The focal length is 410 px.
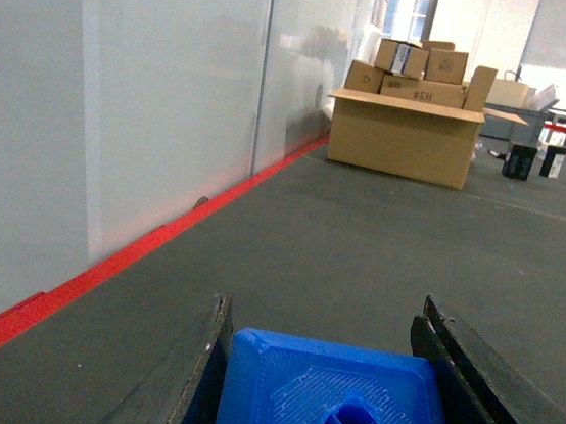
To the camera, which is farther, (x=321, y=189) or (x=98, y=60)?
(x=321, y=189)

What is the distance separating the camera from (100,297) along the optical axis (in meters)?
0.551

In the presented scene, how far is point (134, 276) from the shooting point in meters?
0.609

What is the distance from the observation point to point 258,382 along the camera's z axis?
7.1 centimetres

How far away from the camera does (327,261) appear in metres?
0.735

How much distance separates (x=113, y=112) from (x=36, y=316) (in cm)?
30.2

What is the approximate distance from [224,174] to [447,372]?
37.95 inches

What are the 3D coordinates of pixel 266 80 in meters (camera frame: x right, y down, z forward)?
(-0.048, -0.365, 1.124)

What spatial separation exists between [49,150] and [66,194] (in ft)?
0.219

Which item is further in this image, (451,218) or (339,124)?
(339,124)

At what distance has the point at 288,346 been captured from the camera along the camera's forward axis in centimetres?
7.6

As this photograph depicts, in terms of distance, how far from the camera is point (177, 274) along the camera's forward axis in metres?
0.631

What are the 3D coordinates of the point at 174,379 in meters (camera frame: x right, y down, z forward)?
(-0.018, 0.028, 0.069)

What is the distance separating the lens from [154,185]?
29.61 inches

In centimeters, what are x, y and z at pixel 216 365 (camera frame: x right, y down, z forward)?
(-1.3, 2.9, 7.7)

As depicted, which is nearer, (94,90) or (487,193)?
(94,90)

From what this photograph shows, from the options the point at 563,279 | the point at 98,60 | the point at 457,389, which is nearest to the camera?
the point at 457,389

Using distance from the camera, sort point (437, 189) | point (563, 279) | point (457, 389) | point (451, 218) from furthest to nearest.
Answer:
point (437, 189) → point (451, 218) → point (563, 279) → point (457, 389)

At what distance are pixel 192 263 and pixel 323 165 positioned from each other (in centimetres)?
81.0

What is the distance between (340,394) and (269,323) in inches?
19.34

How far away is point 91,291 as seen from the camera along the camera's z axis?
0.560 metres

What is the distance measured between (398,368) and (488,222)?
1105mm

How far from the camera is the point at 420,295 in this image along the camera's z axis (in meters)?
0.661
